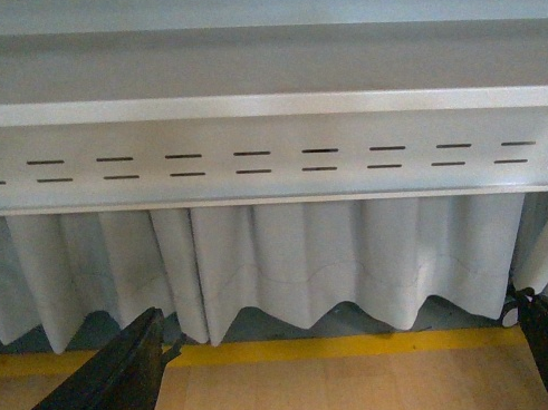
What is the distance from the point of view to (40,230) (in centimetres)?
68.8

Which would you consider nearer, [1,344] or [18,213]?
[18,213]

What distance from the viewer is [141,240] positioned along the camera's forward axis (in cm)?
71.9

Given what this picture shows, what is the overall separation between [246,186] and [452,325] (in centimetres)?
47.7

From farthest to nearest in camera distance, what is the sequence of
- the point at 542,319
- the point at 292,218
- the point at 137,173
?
the point at 292,218 > the point at 137,173 > the point at 542,319

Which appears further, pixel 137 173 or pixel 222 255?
pixel 222 255

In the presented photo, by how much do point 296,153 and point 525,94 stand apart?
260mm

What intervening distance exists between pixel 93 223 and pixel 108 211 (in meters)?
0.116

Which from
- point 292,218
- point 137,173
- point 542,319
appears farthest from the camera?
point 292,218

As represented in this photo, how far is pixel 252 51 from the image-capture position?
1.587 feet

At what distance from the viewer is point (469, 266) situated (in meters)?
0.721

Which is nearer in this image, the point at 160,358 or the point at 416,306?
the point at 160,358

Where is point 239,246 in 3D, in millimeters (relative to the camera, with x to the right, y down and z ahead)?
(-56, 69, 730)

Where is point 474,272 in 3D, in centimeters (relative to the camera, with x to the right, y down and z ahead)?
(33.1, 11.1, 71.7)

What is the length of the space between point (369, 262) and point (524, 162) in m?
0.285

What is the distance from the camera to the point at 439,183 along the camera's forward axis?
23.05 inches

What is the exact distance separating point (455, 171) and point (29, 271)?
0.644 meters

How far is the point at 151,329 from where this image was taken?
0.297ft

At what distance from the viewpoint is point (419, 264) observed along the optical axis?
75.7 cm

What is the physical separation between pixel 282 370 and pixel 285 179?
343 mm

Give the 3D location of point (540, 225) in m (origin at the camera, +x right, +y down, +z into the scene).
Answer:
(0.428, 0.033, 0.694)

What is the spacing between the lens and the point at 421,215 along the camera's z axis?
2.355ft

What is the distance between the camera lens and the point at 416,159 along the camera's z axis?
1.840ft
